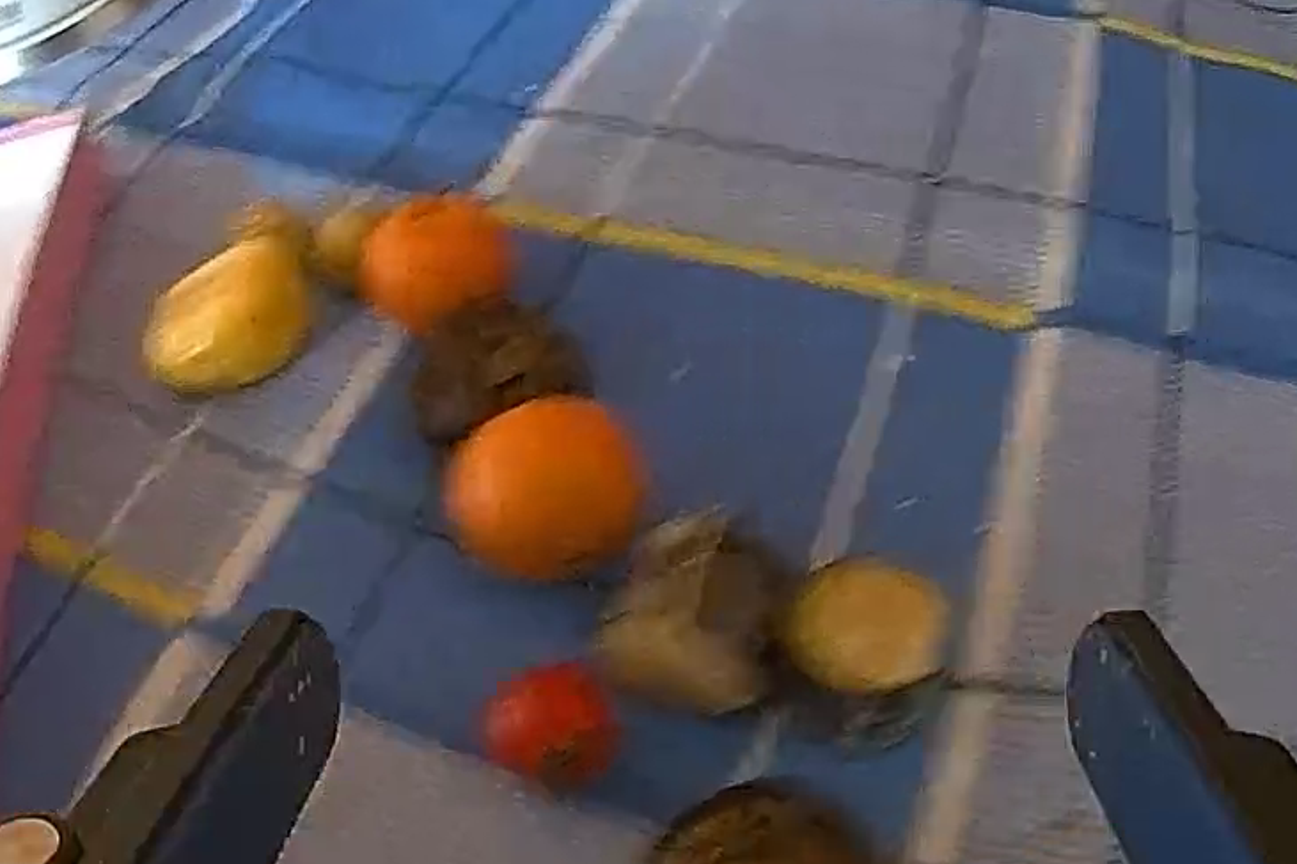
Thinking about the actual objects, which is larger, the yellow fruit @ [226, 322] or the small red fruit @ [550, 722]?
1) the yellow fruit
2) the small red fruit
1)
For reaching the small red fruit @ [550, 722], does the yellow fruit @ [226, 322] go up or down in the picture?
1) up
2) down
2)
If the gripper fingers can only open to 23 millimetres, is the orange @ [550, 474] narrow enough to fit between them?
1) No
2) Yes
1)
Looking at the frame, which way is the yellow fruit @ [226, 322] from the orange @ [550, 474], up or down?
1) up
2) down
1)
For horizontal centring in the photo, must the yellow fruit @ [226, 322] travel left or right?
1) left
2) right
2)
